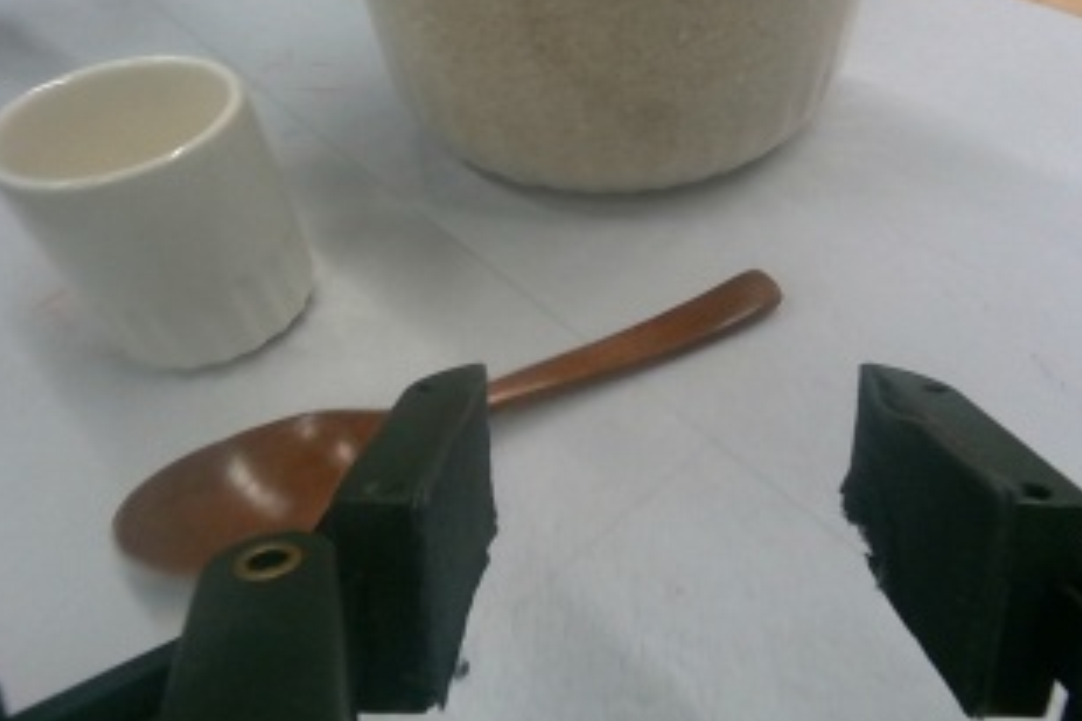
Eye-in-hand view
Before I do anything, I need to know how wide the cup located at [127, 134] is. (Unit: cm) Approximately 5.9cm.
What is the length of the cup located at [127, 134] at its widest or tallest, whichever is longer? (Unit: cm) I make the cup located at [127, 134] about 8.5cm.
please estimate depth for the wooden spoon
(Unit: cm) 18.0cm, roughly.
From the cup located at [127, 134], how far is the reddish-brown handle located at [744, 299]? (Unit: cm) It comes to 18.5cm.
